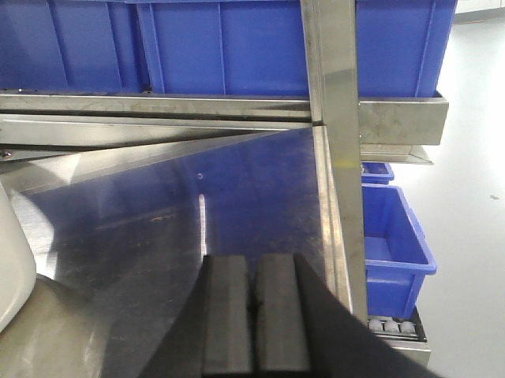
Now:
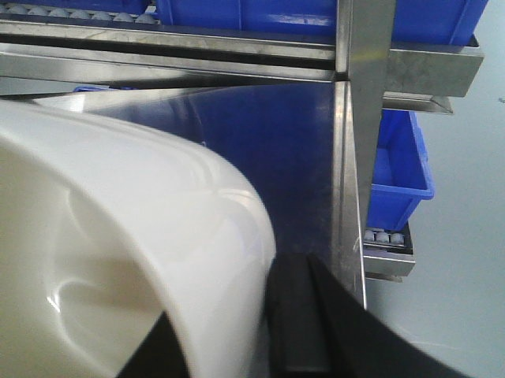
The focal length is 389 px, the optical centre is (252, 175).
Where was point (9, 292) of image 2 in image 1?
out of view
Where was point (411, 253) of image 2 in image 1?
[425, 341]
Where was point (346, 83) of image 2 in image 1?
[322, 127]
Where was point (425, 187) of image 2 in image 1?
[426, 262]
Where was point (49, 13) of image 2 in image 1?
[55, 94]
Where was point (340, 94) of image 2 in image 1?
[318, 134]
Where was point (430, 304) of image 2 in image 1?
out of view
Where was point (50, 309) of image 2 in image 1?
out of view
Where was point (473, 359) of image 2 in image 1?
out of view
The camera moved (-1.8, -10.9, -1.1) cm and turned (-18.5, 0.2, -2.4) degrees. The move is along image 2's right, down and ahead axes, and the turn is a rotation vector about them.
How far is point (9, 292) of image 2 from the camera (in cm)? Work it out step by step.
Same point in image 1: out of view, so can't triangulate
Depth ≈ 15.4 cm
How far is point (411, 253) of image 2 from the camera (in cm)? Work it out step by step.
Same point in image 1: (425, 341)
Lens distortion: small
Corrected for the turn = (425, 341) rotated by (18.5, -0.2, 2.4) degrees = (406, 213)
Shift in y = 213 - 253 = -40 px
Pixels from centre = 213 - 175 = 38 px
Depth = (focal length × move down - pixels from centre × move ahead) / shift = (389 × (-10.9) - 38 × (-1.1)) / (-40) = (-4240.1 - (-41.8)) / (-40) = -4198.3 / (-40) = 105.0 cm
